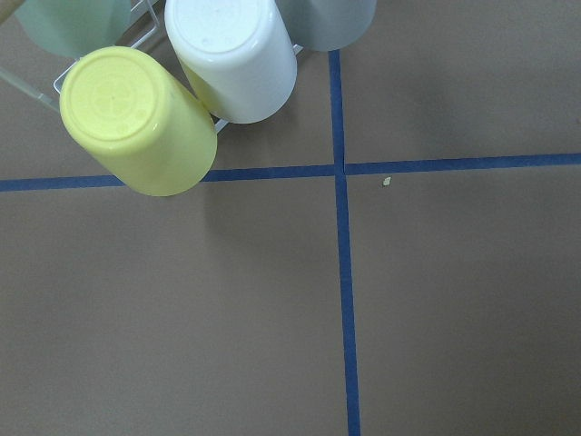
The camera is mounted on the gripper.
Query: From the viewpoint of this shot, is pixel x=280, y=316 under 30 inches away?
1. No
2. Yes
Result: 2.
Query: For this image, determine the depth of pixel x=479, y=283.
1. 26.1 inches
2. 13.7 inches
Result: 2.
Query: Distance of pixel x=477, y=229 from the lens?
1. 6.7 inches
2. 28.6 inches
3. 13.8 inches
Result: 3.
Query: Let me know the depth of pixel x=468, y=153.
1. 24.8 inches
2. 8.0 inches
3. 4.5 inches
4. 14.1 inches
Result: 4.
Query: How far does pixel x=36, y=384 lie from the point of view of this shot?
1. 43.2 inches
2. 13.8 inches
3. 7.8 inches
4. 24.4 inches
Result: 2.
Query: Where along the depth axis is pixel x=16, y=110, counting from the camera?
1. 14.7 inches
2. 31.5 inches
3. 6.9 inches
Result: 1.
Query: Does pixel x=195, y=300 sit beyond the 30 inches mark from the camera?
1. Yes
2. No
Result: 2.
